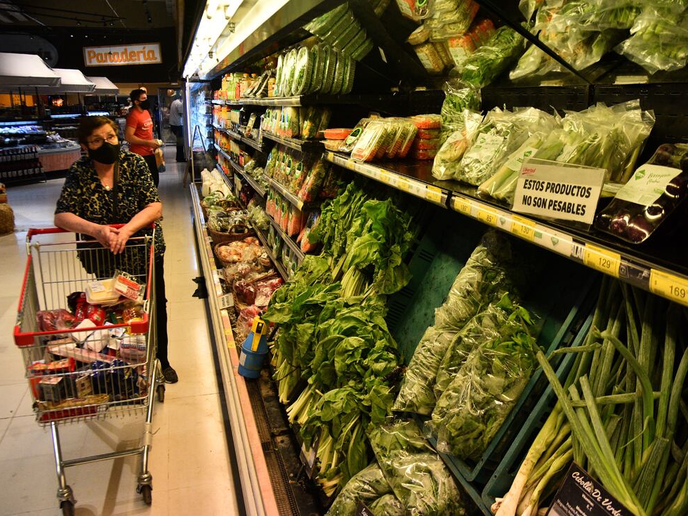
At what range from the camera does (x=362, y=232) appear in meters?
2.24

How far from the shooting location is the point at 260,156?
5198 mm

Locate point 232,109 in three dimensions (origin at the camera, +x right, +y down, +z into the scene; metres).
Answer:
(-1.48, -1.97, 6.79)

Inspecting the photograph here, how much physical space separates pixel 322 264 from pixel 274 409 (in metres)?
0.80

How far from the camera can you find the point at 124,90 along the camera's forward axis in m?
22.3

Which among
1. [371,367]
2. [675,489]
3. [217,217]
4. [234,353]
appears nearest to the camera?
[675,489]

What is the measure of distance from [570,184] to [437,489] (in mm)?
904

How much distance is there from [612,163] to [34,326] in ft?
7.98

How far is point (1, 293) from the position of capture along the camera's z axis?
16.5 feet

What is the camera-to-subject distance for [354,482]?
65.8 inches

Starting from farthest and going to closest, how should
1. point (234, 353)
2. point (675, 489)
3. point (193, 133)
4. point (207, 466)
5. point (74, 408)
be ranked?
point (193, 133), point (234, 353), point (207, 466), point (74, 408), point (675, 489)

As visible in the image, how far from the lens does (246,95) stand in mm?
4826

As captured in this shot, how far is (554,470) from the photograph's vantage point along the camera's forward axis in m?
1.16

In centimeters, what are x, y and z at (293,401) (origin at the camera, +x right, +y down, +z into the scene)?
(-26, 72, 258)

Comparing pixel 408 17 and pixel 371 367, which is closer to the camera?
pixel 371 367

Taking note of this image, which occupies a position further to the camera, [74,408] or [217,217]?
[217,217]

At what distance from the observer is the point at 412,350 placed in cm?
204

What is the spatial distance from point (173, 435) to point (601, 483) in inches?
98.8

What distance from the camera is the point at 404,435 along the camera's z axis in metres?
1.63

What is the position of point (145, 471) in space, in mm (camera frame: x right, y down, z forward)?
(-956, 1028, 2456)

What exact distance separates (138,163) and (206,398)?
1.53 m

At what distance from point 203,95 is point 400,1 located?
888 centimetres

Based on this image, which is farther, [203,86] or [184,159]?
[184,159]
